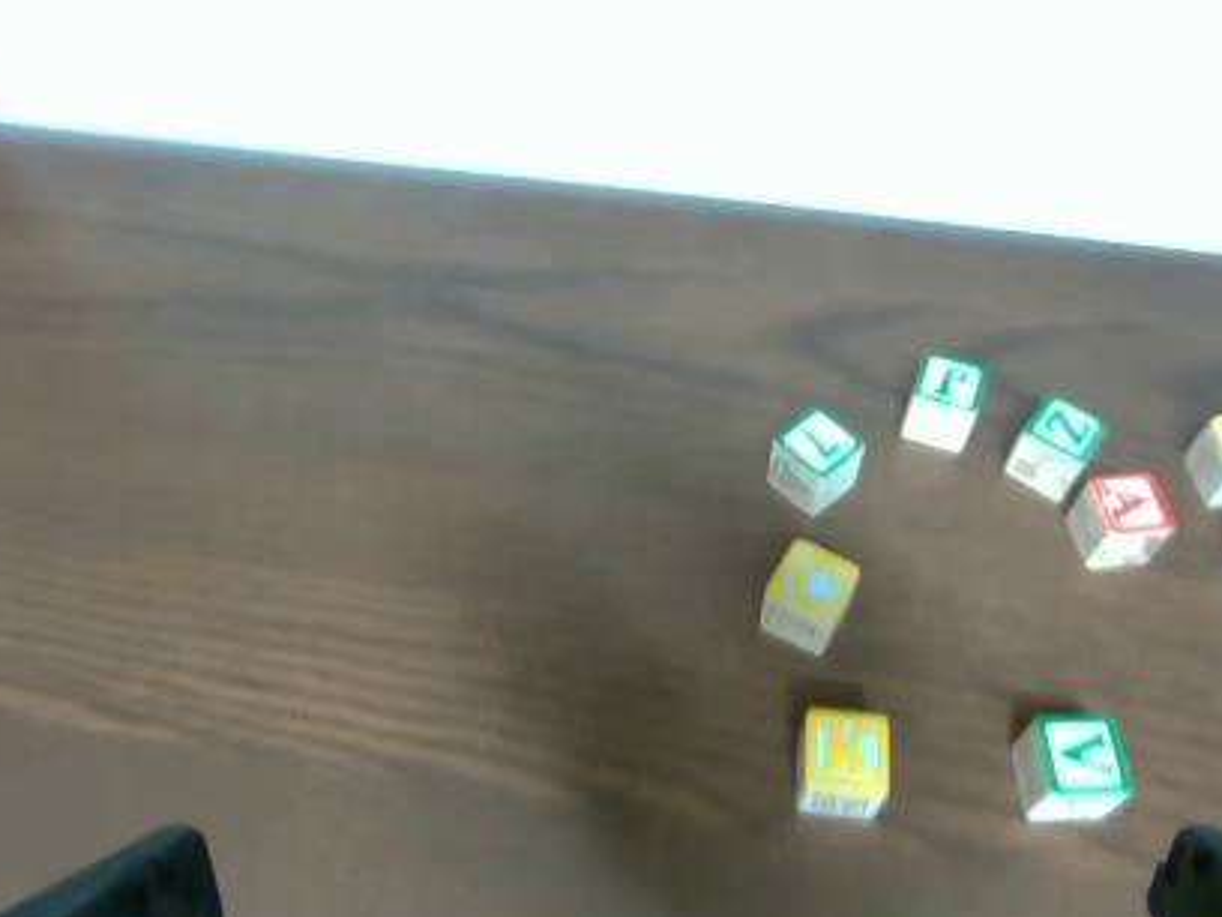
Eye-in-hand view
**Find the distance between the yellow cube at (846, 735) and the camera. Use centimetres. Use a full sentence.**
The range from the camera to the yellow cube at (846, 735) is 35.6 cm.

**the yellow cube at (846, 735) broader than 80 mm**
no

